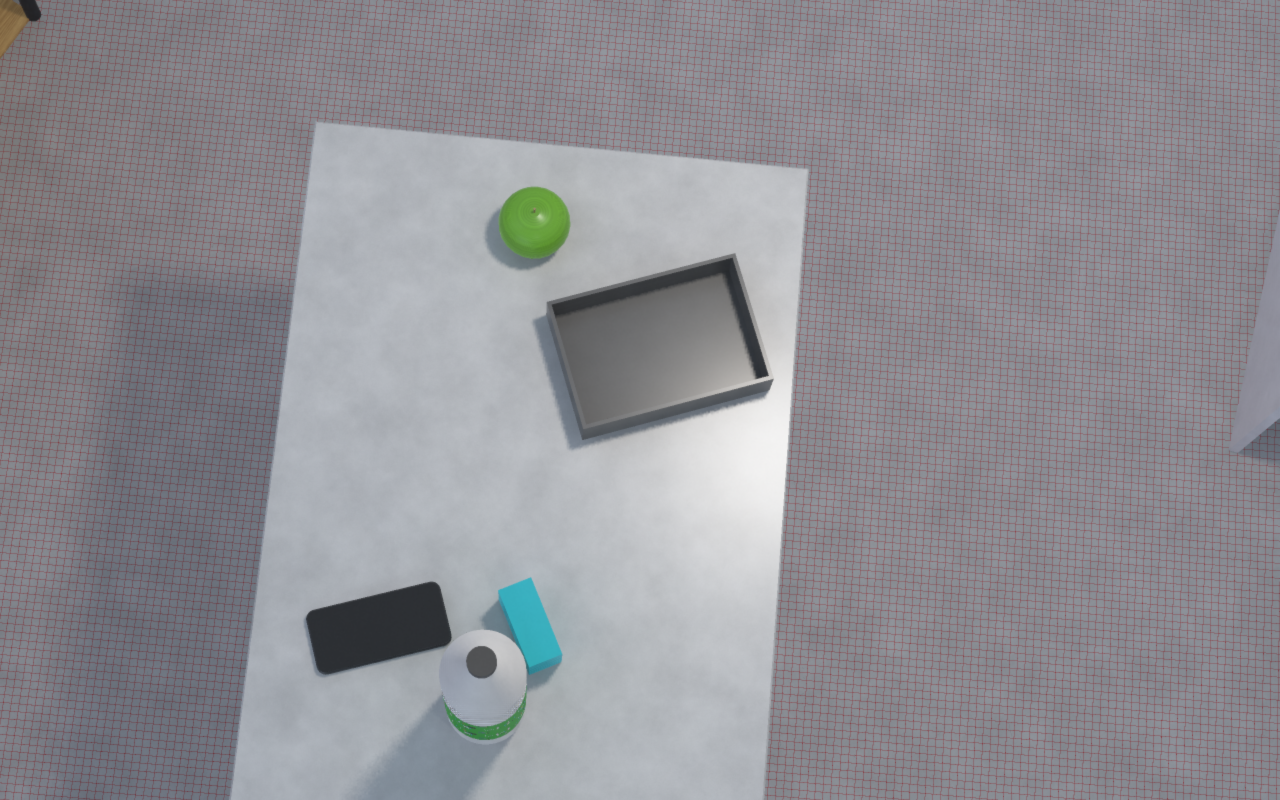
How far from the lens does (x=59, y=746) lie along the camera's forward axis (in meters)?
3.32

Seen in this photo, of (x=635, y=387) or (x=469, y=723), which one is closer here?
(x=469, y=723)

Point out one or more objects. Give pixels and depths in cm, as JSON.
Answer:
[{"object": "bottle", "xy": [484, 686], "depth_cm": 242.1}, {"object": "phone", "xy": [378, 628], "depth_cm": 270.1}]

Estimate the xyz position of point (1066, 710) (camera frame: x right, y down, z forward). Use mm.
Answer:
(590, 429, 3396)

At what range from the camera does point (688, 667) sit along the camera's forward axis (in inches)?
106.85

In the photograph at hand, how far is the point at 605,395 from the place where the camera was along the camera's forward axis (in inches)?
109.68

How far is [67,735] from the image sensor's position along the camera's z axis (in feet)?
10.90

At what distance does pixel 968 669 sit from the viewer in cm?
340.4

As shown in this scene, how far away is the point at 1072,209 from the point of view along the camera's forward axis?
3.58 metres

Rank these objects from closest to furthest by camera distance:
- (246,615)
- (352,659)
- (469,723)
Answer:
(469,723), (352,659), (246,615)

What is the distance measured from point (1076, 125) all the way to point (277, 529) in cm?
147.7

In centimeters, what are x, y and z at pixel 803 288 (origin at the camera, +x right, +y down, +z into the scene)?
(23.5, -16.0, 353.5)

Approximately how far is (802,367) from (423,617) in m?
0.97

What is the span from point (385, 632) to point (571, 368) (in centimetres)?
36.6

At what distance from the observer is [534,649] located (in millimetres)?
2654

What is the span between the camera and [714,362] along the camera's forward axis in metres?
2.80

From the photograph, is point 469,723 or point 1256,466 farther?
point 1256,466

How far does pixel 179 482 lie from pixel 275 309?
28.2 cm
